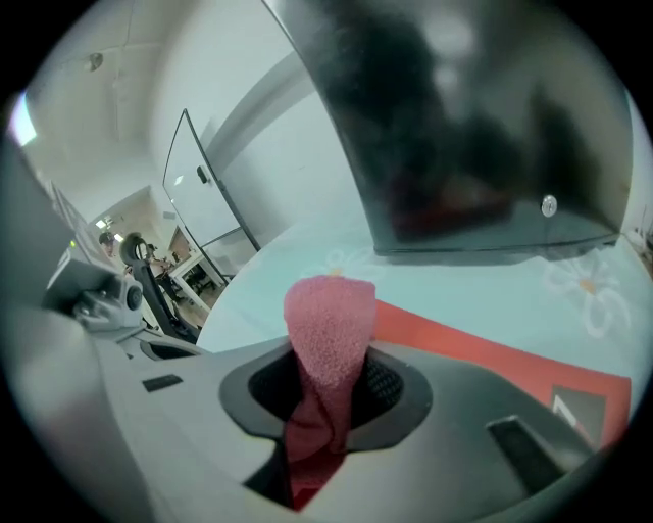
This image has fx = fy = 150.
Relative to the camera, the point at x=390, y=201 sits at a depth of 155 mm.
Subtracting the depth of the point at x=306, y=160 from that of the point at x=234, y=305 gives -458 mm.
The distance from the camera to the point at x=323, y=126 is 608 mm.
